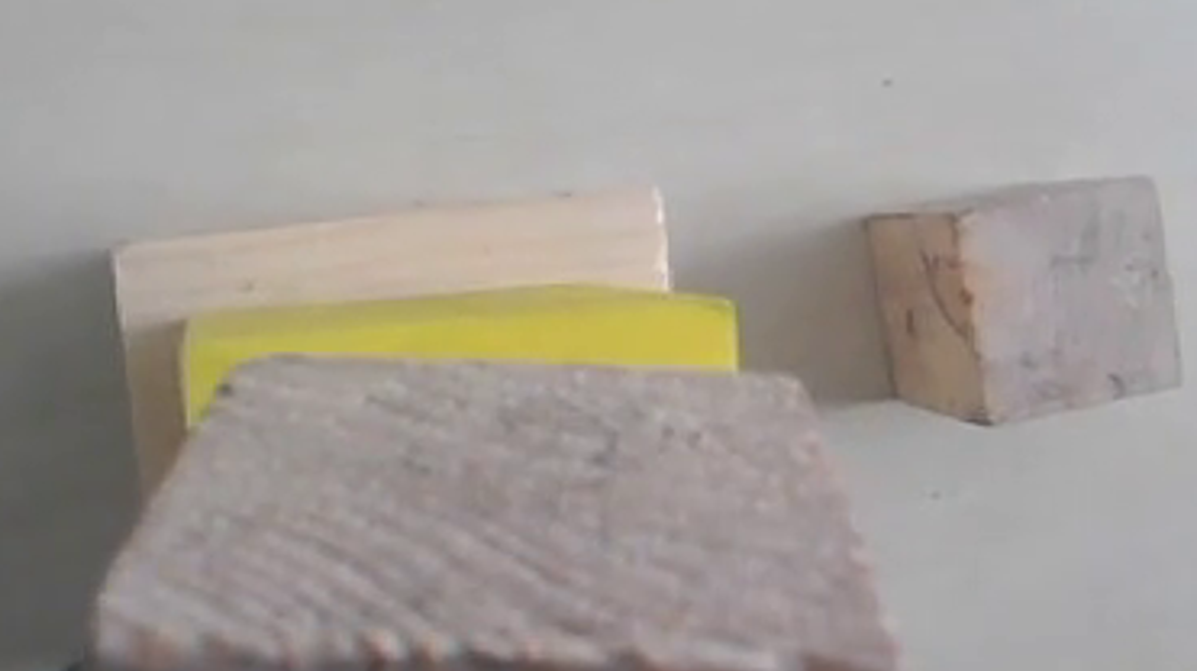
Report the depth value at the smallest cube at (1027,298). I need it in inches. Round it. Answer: 11
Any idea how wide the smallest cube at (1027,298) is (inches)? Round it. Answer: 2
